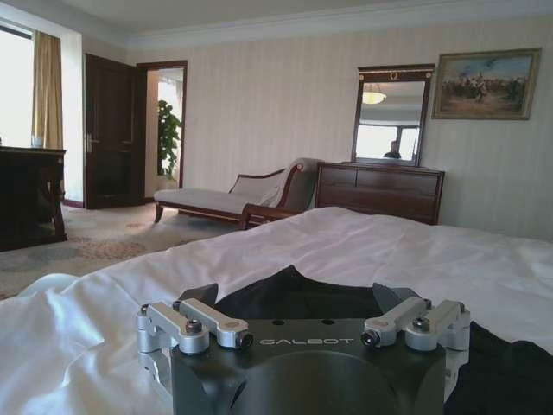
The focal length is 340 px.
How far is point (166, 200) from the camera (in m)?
3.78
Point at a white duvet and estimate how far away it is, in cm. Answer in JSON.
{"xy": [67, 346], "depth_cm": 43.4}
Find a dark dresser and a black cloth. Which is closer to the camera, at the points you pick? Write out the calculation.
Dark dresser: at (373, 189), depth ≈ 306.0 cm
Black cloth: at (505, 379), depth ≈ 42.3 cm
Depths: 42.3 < 306.0
Answer: black cloth
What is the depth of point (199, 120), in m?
4.30
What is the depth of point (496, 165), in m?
3.02
